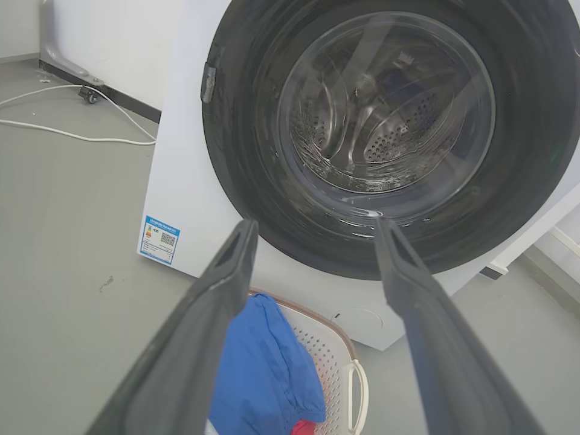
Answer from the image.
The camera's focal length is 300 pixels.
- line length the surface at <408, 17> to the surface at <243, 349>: 52.3 cm
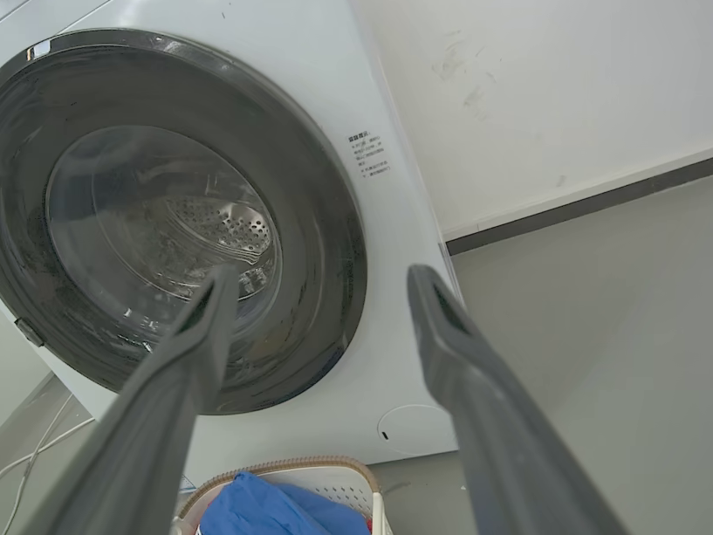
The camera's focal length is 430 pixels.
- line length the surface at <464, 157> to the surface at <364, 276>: 68.1 cm
